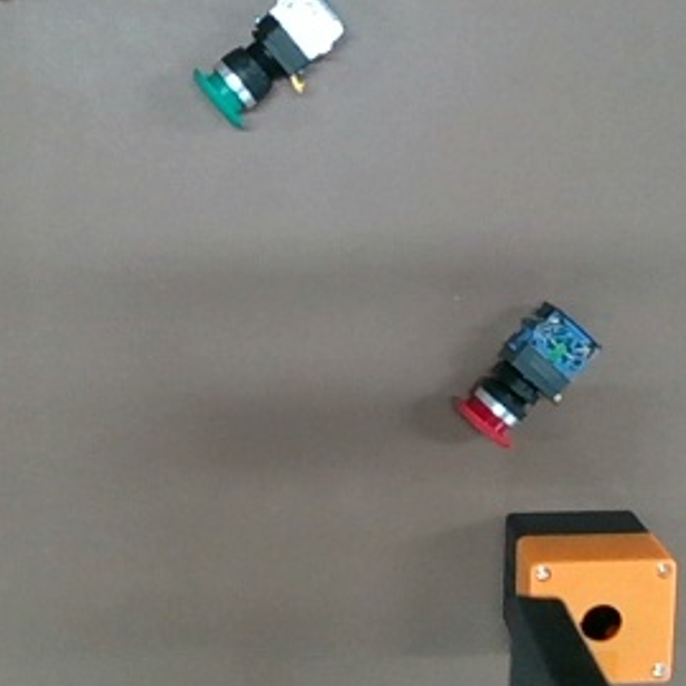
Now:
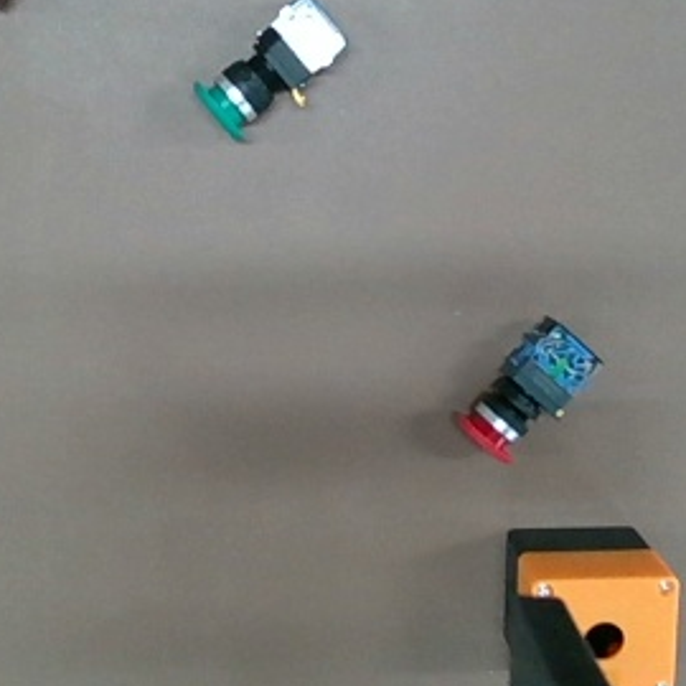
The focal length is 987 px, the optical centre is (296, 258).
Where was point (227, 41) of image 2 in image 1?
[226, 29]
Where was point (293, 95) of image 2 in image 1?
[292, 81]
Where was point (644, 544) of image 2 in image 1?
[641, 528]
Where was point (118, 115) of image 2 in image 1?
[117, 103]
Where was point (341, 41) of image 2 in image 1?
[339, 28]
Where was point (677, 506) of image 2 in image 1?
[675, 490]
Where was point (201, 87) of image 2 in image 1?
[201, 74]
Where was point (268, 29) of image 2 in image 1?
[266, 16]
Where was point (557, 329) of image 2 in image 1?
[555, 314]
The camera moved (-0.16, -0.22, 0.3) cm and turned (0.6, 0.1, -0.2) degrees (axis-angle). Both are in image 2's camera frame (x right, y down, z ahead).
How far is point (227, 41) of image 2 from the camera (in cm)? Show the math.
Same point in image 1: (226, 29)
Lens distortion: small
Without the rotation = (226, 29) rotated by (-0.6, -0.1, 0.2) degrees = (225, 40)
Parallax in x = 225 - 227 = -2 px, too small to triangulate
Depth ≈ 52.3 cm
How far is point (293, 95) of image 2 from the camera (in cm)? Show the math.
Same point in image 1: (292, 81)
Lens distortion: small
Without the rotation = (292, 81) rotated by (-0.6, -0.1, 0.2) degrees = (291, 92)
Parallax in y = 92 - 95 = -3 px, too small to triangulate
Depth ≈ 50.7 cm
